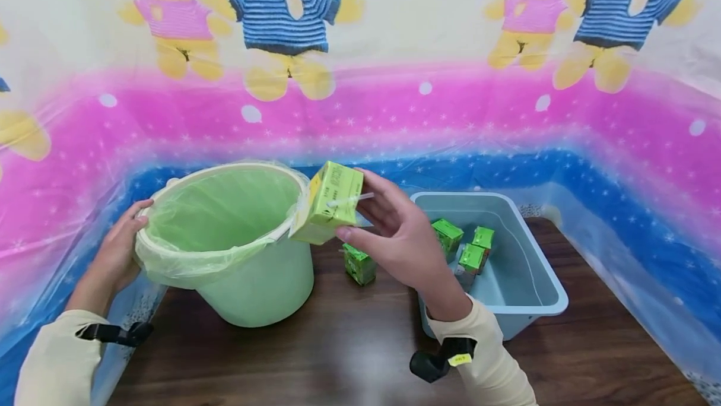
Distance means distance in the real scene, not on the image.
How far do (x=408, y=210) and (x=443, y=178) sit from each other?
0.525m

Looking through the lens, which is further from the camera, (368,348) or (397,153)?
(397,153)

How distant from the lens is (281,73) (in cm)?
56.2

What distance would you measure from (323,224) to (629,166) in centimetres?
67.9

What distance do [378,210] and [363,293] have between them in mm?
406

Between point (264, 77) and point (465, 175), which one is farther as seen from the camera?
point (465, 175)

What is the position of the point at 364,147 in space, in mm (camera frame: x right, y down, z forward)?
(9, -143, 687)

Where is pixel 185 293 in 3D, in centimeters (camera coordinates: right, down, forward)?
(-38.4, 22.1, 65.9)

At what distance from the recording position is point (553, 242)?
79.7cm

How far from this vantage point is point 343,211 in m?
0.275

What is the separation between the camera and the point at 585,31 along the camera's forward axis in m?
0.585

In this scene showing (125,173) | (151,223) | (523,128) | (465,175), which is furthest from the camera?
(465,175)

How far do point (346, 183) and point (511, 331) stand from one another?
49.4cm

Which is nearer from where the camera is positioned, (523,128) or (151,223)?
(151,223)

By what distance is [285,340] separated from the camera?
0.567 meters

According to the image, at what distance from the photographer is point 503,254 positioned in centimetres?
68.3

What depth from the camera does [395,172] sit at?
2.435ft

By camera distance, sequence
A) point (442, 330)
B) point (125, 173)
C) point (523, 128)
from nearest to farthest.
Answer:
1. point (442, 330)
2. point (125, 173)
3. point (523, 128)

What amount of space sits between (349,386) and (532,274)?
0.391 m

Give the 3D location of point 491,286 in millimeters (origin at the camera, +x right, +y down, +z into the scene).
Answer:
(302, 213, 672)

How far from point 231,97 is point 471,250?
23.08 inches

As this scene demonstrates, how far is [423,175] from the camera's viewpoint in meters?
0.758

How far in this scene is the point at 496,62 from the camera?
0.605 meters
